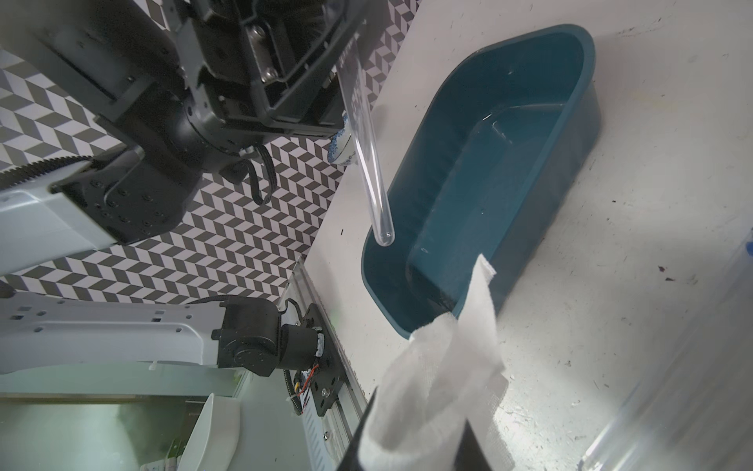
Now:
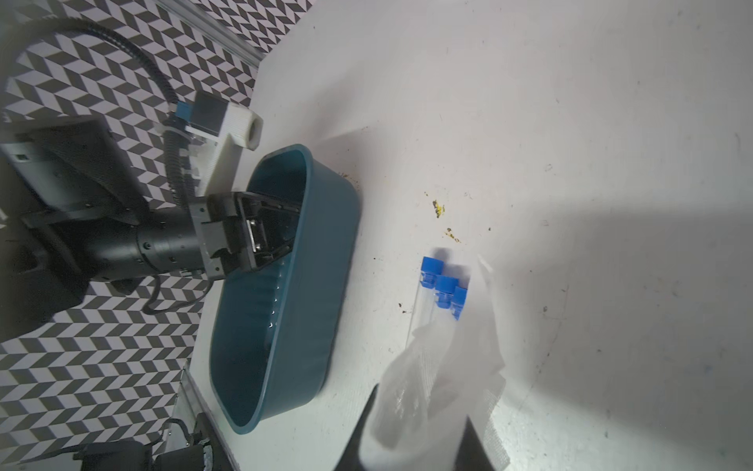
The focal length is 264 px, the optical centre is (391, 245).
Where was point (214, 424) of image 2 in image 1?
[325, 316]
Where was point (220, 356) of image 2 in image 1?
[368, 258]
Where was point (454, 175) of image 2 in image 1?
out of view
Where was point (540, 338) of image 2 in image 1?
out of view
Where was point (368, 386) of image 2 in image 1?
[568, 348]
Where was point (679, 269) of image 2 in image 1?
out of view
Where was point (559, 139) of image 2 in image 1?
out of view
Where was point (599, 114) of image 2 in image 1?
out of view
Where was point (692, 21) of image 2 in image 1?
out of view
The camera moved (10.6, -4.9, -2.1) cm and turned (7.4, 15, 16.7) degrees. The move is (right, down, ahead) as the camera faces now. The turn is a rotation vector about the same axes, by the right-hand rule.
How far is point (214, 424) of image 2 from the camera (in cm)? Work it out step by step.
Same point in image 1: (325, 316)
Lens distortion: small, but non-square pixels can throw off triangulation
Depth ≈ 41.7 cm
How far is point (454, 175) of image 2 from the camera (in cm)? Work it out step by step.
Same point in image 1: out of view, so can't triangulate
Depth ≈ 20.1 cm
